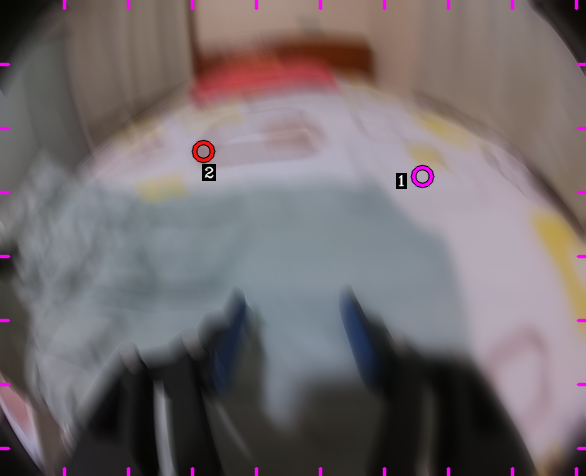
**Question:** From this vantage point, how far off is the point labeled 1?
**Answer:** approx. 0.30 m

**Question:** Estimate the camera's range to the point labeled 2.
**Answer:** approx. 0.41 m

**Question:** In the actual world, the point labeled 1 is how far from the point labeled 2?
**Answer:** approx. 0.41 m

